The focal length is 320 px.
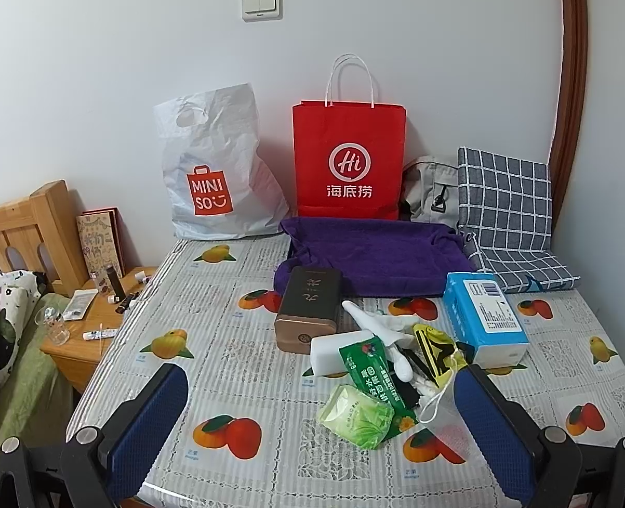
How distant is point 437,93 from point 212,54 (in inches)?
21.28

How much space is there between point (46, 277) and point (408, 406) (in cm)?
121.9

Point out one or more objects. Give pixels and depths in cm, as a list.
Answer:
- green packet [374, 374]: 36.2 cm
- white sponge block [333, 352]: 37.3 cm
- checked cushion [508, 211]: 60.6 cm
- blue tissue pack [486, 321]: 39.1 cm
- grey bag [430, 192]: 68.0 cm
- wooden nightstand [84, 325]: 68.5 cm

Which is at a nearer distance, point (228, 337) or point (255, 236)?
point (228, 337)

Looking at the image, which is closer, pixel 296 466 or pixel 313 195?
pixel 296 466

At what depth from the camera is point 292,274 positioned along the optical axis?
0.481 meters

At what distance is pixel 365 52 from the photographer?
618 millimetres

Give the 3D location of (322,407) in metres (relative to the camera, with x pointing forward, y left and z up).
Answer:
(0.355, -0.012, -0.185)

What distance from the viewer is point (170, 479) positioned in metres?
0.264

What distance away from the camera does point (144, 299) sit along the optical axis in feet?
1.710

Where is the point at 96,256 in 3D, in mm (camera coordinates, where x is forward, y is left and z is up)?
(842, 681, 5)

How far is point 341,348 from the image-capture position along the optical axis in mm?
373

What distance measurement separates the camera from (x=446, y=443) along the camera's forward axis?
29.4cm

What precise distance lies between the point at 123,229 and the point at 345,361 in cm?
82.8

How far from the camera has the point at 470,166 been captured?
23.39 inches

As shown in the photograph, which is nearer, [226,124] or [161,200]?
[226,124]

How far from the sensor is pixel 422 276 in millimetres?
558

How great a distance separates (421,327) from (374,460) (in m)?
0.192
